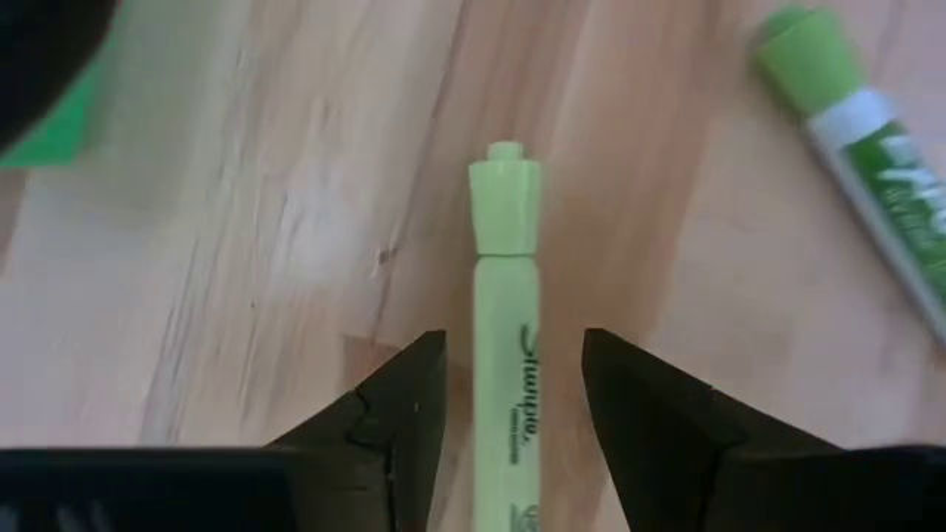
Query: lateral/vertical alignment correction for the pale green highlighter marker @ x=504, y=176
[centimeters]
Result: left: 0.3 centimetres and up: 3.7 centimetres
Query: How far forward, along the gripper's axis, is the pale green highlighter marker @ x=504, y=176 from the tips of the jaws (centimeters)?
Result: 2.3 centimetres
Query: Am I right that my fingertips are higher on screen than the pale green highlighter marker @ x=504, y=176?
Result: no
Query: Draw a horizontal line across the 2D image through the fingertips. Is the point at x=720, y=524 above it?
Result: no
